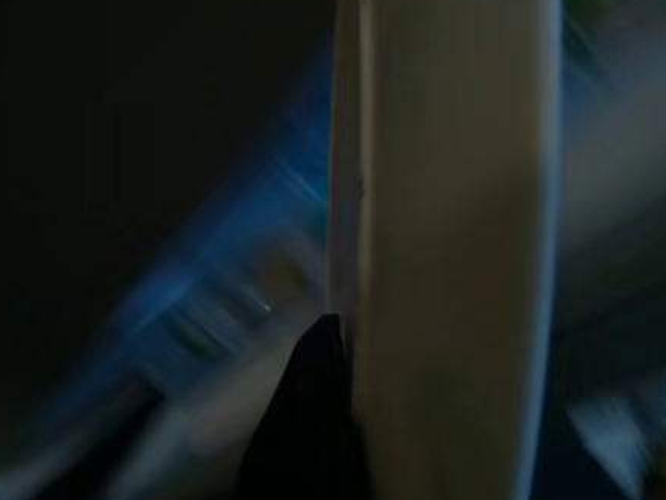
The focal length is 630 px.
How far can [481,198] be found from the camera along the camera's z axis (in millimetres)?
64

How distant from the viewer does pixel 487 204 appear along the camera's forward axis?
64mm

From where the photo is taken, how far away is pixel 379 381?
6.7cm

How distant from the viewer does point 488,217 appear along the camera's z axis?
2.51 inches

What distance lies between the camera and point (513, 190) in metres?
0.062

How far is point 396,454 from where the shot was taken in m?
0.064
